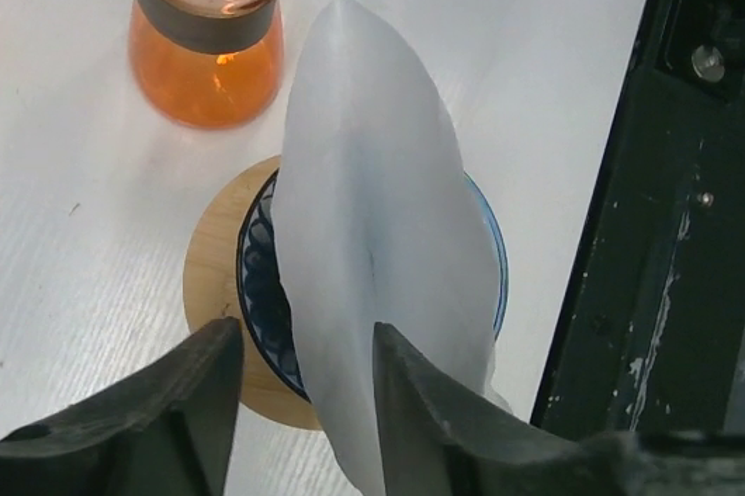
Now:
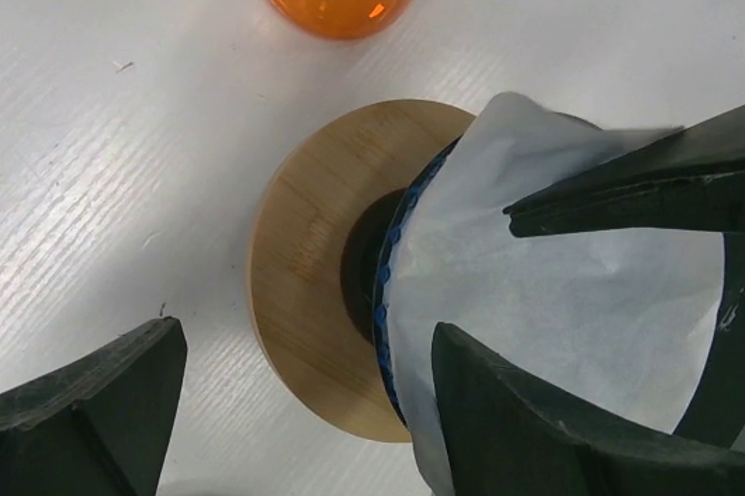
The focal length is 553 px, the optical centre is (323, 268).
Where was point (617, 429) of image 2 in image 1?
on the gripper
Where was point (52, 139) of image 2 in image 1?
[36, 283]
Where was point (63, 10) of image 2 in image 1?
[16, 184]
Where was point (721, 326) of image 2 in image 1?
[681, 236]
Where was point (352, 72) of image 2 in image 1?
[255, 145]
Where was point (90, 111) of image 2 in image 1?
[58, 251]
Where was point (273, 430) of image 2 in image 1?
[289, 459]
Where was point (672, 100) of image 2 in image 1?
[549, 61]
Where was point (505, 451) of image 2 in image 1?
on the gripper
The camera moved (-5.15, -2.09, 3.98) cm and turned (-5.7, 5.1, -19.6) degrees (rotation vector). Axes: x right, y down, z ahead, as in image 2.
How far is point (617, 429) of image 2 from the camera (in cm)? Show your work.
Same point in image 1: it moves with the camera, so can't triangulate
Depth ≈ 7.7 cm
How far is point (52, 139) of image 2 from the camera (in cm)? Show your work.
Same point in image 1: (36, 283)
Lens distortion: small
With the camera's turn undone = (36, 283) rotated by (5.7, -5.1, 19.6) degrees = (-10, 116)
Shift in x = -10 - 52 = -62 px
Pixels from centre = -10 - 323 = -333 px
Depth = (focal length · move right - pixels from centre · move ahead) / shift = (553 · (-5.15) - (-333) · 3.98) / (-62) = (-2847.95 - (-1325.34)) / (-62) = -1522.61 / (-62) = 24.6 cm
